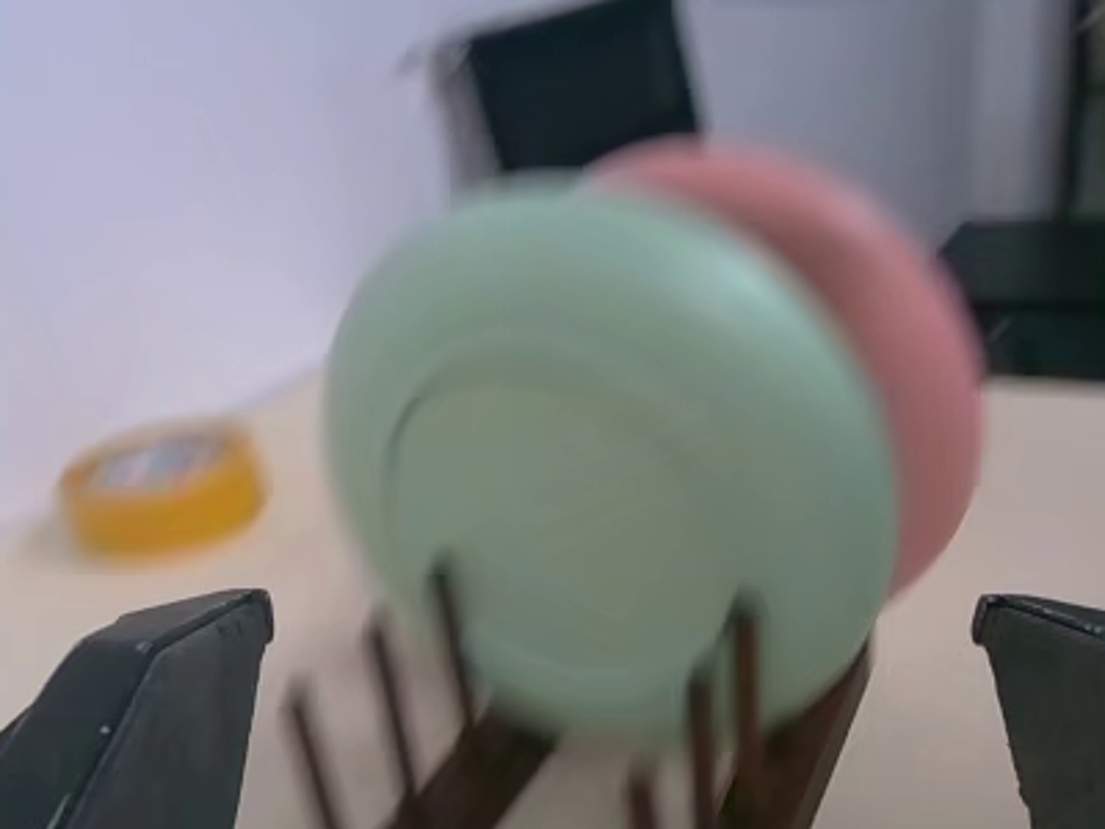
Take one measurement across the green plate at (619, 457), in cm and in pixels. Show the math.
Physical size: about 14.7 cm
Edges: (332, 457), (888, 457)
Apparent size = 888 - 332 = 556 px
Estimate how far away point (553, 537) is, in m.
0.277
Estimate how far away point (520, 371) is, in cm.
25.4
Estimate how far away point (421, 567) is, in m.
0.304
